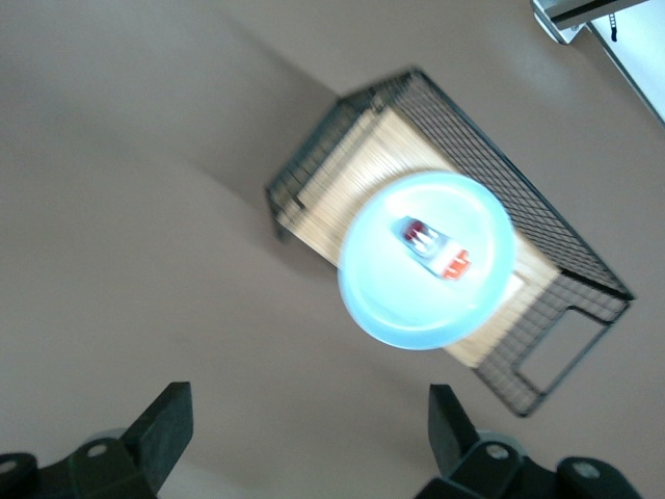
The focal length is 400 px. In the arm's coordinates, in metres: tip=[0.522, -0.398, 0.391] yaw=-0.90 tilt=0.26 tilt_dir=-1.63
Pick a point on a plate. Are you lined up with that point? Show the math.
Plate: pixel (410, 311)
Spot straight below the gripper: (270, 228)
Error right in the image ≈ 0.140 m
Error up in the image ≈ -0.070 m
Image right, in the arm's axes = (cos(yaw), sin(yaw)) = (cos(-0.90), sin(-0.90)) = (0.622, -0.783)
Image up, in the arm's axes = (-sin(yaw), cos(yaw)) = (0.783, 0.622)
Move = error right × image right + error up × image up = 0.140 × (0.622, -0.783) + (-0.070) × (0.783, 0.622) = (0.032, -0.153) m
Goal = tip + move = (0.522, -0.398) + (0.032, -0.153) = (0.554, -0.551) m
Length of the move = √(0.032² + (-0.153)²) = 0.156 m
Lined up (within 0.02 m)? 0.156 ≥ 0.02, so no
